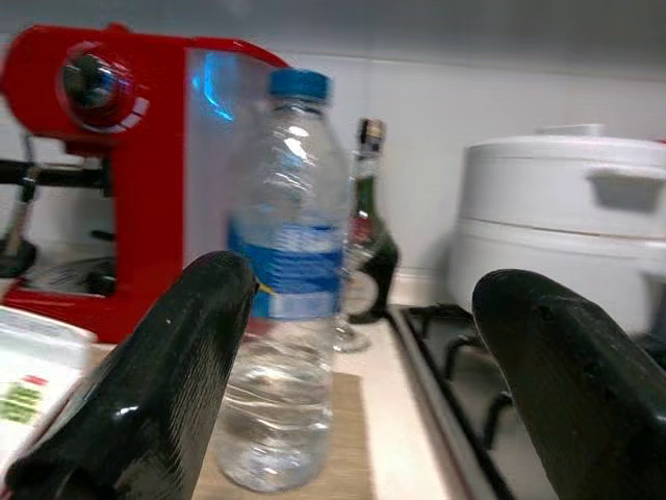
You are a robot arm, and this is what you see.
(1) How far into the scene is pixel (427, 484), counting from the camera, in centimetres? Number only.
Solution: 22.9
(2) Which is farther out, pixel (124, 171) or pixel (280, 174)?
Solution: pixel (124, 171)
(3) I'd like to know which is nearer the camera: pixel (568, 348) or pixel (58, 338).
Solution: pixel (568, 348)
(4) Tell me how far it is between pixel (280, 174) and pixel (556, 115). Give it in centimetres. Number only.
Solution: 51.2
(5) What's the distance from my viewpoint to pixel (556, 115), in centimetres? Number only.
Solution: 55.5
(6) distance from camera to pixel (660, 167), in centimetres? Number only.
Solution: 31.4
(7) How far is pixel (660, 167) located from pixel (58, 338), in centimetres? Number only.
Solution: 39.2
